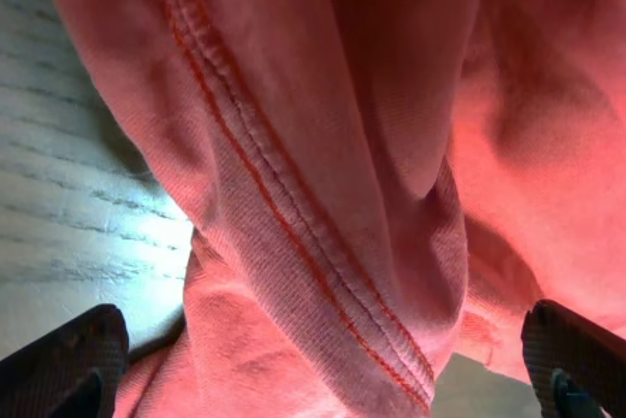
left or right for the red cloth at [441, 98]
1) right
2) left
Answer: 1
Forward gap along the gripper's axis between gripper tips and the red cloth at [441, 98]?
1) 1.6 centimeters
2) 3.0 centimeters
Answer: 1
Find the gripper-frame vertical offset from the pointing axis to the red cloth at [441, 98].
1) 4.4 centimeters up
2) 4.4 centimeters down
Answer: 1
